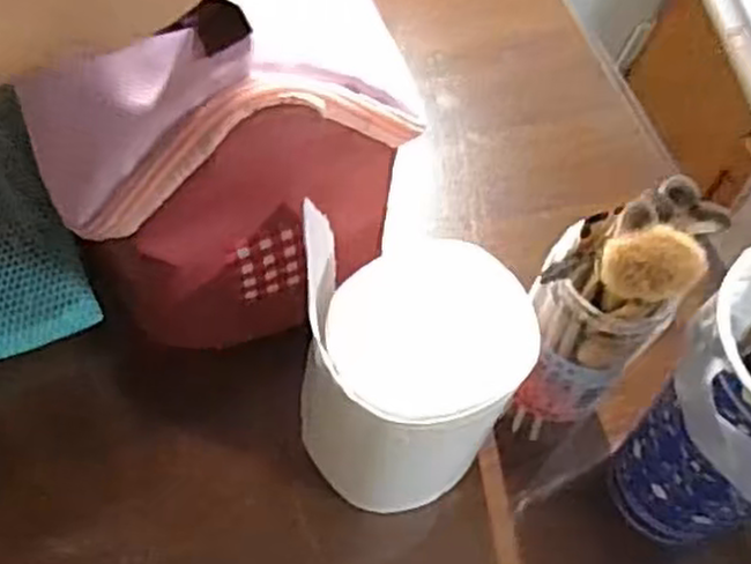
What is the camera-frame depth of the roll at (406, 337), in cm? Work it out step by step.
Edge pixels: (305, 199), (427, 504)
Physical size across the view ≈ 14.8 cm
Apparent size = √((427 − 305)² + (504 − 199)²) = 328 px
Focal length ≈ 870 px
Depth = focal length × physical size ÷ apparent size = 870 × 14.8 ÷ 328 = 39.3 cm
